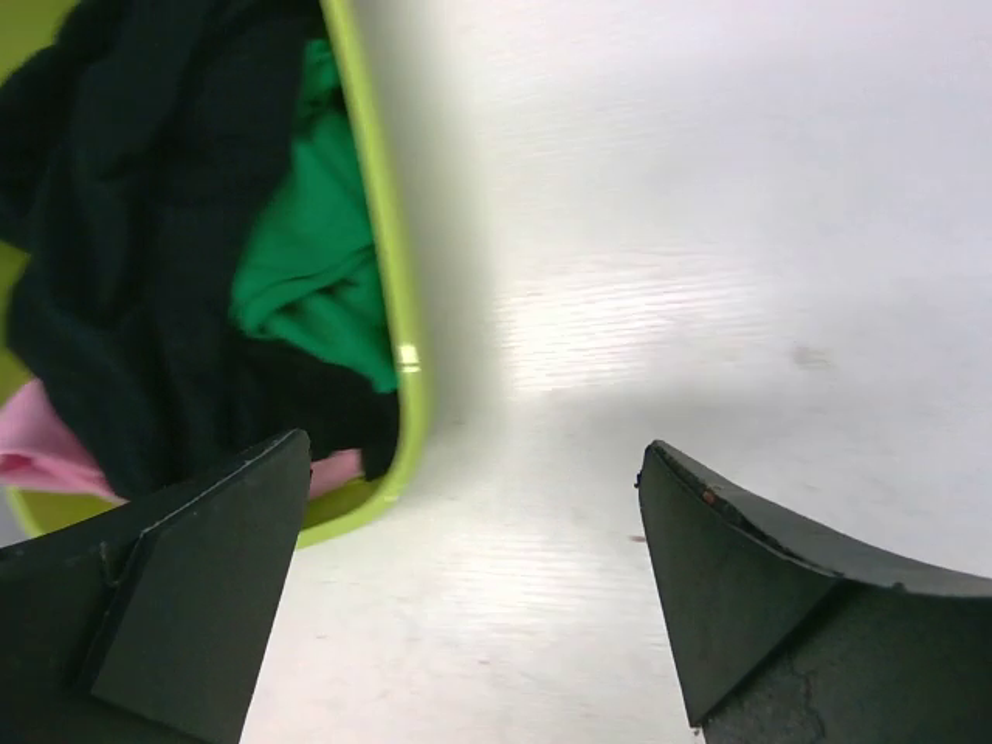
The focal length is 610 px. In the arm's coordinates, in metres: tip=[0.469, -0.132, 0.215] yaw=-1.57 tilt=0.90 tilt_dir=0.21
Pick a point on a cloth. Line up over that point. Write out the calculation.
Cloth: pixel (307, 290)
Spot straight below the gripper: (577, 407)
Offset right in the image ≈ -0.115 m
Offset up in the image ≈ 0.056 m
Image right, in the arm's axes = (cos(yaw), sin(yaw)) = (cos(-1.57), sin(-1.57)) = (0.001, -1.000)
Image up, in the arm's axes = (-sin(yaw), cos(yaw)) = (1.000, 0.001)
Move = offset right * image right + offset up * image up = -0.115 * (0.001, -1.000) + 0.056 * (1.000, 0.001) = (0.056, 0.115) m
Target = tip + move = (0.469, -0.132) + (0.056, 0.115) = (0.525, -0.017) m
Distance to move = sqrt(0.056^2 + 0.115^2) = 0.128 m
Lined up before the move (within 0.02 m)? 0.128 >= 0.02, so no
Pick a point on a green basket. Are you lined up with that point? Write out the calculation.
Green basket: pixel (28, 34)
Spot straight below the gripper: (577, 407)
Offset right in the image ≈ -0.332 m
Offset up in the image ≈ 0.223 m
Image right, in the arm's axes = (cos(yaw), sin(yaw)) = (cos(-1.57), sin(-1.57)) = (0.001, -1.000)
Image up, in the arm's axes = (-sin(yaw), cos(yaw)) = (1.000, 0.001)
Move = offset right * image right + offset up * image up = -0.332 * (0.001, -1.000) + 0.223 * (1.000, 0.001) = (0.223, 0.332) m
Target = tip + move = (0.469, -0.132) + (0.223, 0.332) = (0.692, 0.200) m
Distance to move = sqrt(0.223^2 + 0.332^2) = 0.400 m
Lined up (within 0.02 m)? 0.400 >= 0.02, so no
